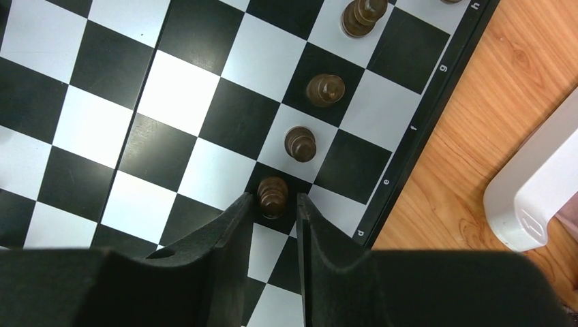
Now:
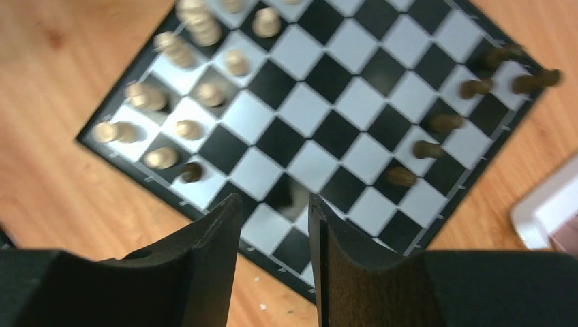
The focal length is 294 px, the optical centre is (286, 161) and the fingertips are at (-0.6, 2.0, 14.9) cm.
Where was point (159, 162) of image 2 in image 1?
out of view
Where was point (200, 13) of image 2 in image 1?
out of view
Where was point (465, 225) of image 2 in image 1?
[415, 225]
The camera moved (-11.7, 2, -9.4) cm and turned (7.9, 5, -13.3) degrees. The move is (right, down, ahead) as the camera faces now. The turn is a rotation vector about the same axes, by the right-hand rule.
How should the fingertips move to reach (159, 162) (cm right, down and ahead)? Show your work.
In image 1: out of view, so can't triangulate
Depth by eye: about 20.0 cm
Right of the camera = (x - centre x) * depth / focal length = (159 - 286) * 20.0 / 294 = -8.6 cm
Down from the camera = (y - centre y) * depth / focal length = (162 - 161) * 20.0 / 294 = 0.1 cm
Offset = (right, down, depth) - fingertips = (-8.6, 0.1, 20.0) - (-0.6, 2.0, 14.9) = (-8.0, -1.9, 5.1) cm
Is that point where the fingertips would close? no
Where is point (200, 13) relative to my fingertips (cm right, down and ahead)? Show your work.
In image 1: out of view, so can't triangulate
Depth by eye: about 17.1 cm
Right of the camera = (x - centre x) * depth / focal length = (200 - 286) * 17.1 / 294 = -5.0 cm
Down from the camera = (y - centre y) * depth / focal length = (13 - 161) * 17.1 / 294 = -8.6 cm
Offset = (right, down, depth) - fingertips = (-5.0, -8.6, 17.1) - (-0.6, 2.0, 14.9) = (-4.4, -10.6, 2.2) cm
Is that point where the fingertips would close? no
